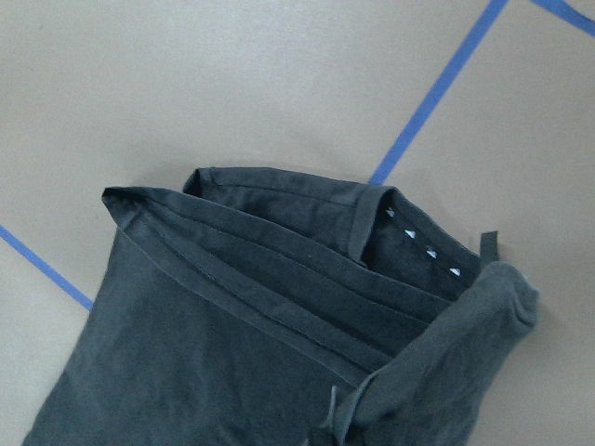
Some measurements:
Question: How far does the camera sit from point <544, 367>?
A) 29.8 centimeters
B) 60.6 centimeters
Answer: A

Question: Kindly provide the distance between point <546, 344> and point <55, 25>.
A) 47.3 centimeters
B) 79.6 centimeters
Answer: A

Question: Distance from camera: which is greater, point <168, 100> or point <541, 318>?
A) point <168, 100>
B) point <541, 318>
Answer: A

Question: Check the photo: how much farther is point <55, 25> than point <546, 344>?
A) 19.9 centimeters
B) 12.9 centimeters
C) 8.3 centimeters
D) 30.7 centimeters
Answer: C

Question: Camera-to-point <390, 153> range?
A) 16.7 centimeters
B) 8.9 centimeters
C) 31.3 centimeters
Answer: C

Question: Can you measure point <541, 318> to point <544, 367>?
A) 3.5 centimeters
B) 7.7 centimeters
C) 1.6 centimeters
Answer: A

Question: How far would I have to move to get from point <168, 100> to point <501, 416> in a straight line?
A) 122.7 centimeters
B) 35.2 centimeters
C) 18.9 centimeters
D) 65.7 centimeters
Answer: B

